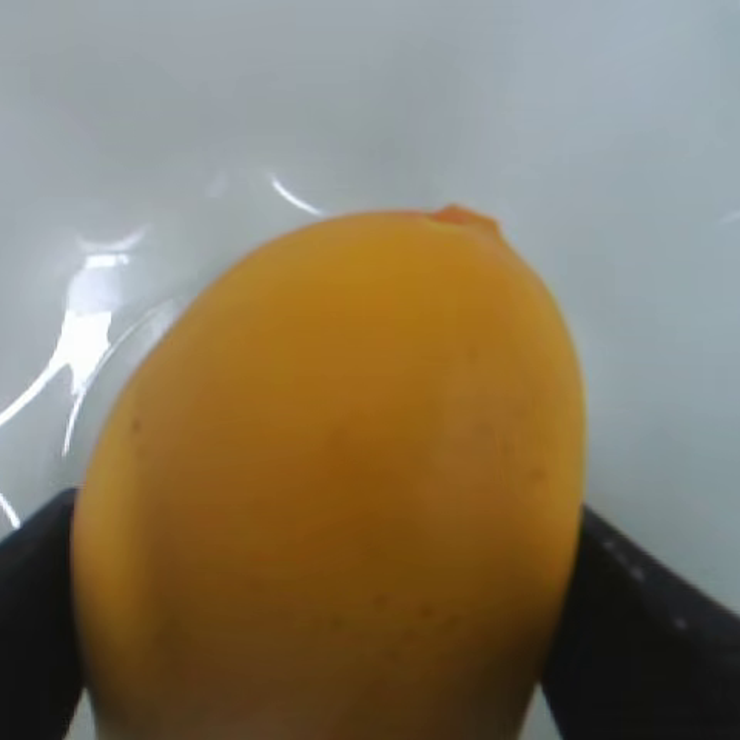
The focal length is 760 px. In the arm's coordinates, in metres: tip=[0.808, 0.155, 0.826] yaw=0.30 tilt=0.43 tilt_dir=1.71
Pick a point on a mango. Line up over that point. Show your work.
Mango: at (336, 478)
Where the gripper would land: (313, 566)
Gap right in the picture ≈ -0.001 m
Gap up in the picture ≈ 0.019 m
Picture right, in the arm's axes = (cos(yaw), sin(yaw)) = (cos(0.30), sin(0.30)) = (0.955, 0.296)
Picture up, in the arm's axes = (-sin(yaw), cos(yaw)) = (-0.296, 0.955)
Move = gap right × picture right + gap up × picture up = -0.001 × (0.955, 0.296) + 0.019 × (-0.296, 0.955) = (-0.007, 0.018) m
New position = tip + move = (0.808, 0.155) + (-0.007, 0.018) = (0.801, 0.173) m
Length of the move = √((-0.007)² + 0.018²) = 0.019 m
Already lined up (within 0.02 m)? 0.019 < 0.02, so yes
